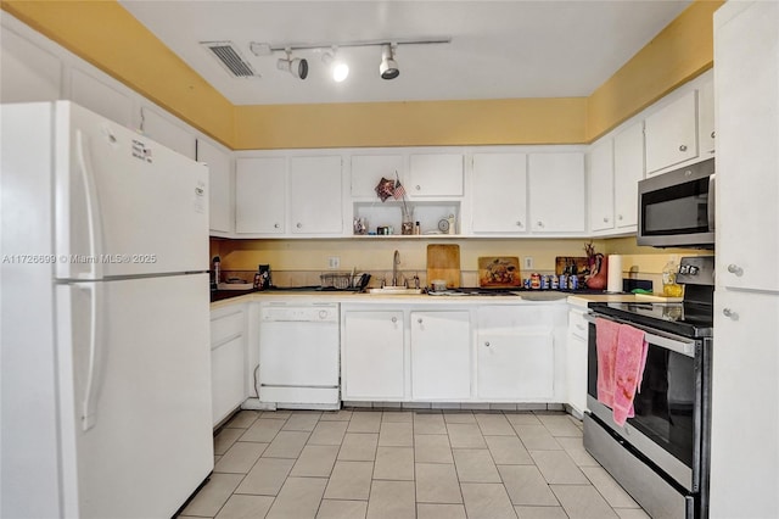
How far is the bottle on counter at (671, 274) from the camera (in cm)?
229.7
